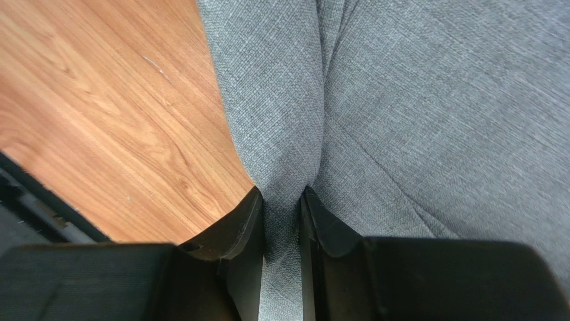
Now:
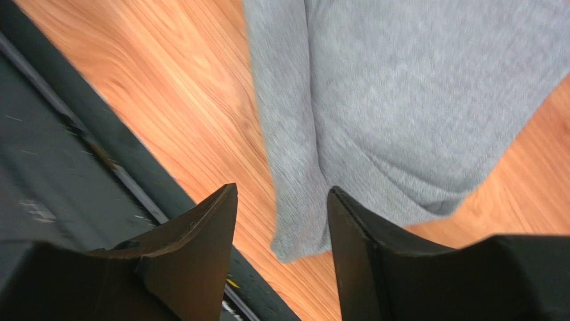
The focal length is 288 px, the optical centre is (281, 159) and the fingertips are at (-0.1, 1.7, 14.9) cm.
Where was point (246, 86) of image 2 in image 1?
[173, 137]
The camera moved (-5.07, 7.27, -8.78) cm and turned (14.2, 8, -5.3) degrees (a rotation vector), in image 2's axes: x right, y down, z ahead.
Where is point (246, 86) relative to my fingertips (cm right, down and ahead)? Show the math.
Same point in image 1: (173, 137)
Lens distortion: small
With the camera's turn undone = (173, 137) rotated by (-14.2, -8, 5.3) degrees = (122, 197)
Disparity in x = 122 - 246 = -124 px
Pixels from centre = 122 - 281 = -159 px
Depth = (focal length × move right - pixels from centre × move ahead) / disparity = (288 × (-5.07) - (-159) × (-8.78)) / (-124) = (-1460.16 - 1396.02) / (-124) = -2856.18 / (-124) = 23.0 cm
Right of the camera = (x - centre x) × depth / focal length = (246 - 281) × 23.0 / 288 = -2.8 cm
Down from the camera = (y - centre y) × depth / focal length = (86 - 159) × 23.0 / 288 = -5.8 cm
From the fingertips = (right, down, depth) - fingertips = (-2.8, -5.8, 23.0) - (-0.1, 1.7, 14.9) = (-2.7, -7.5, 8.1) cm
Between the fingers? no
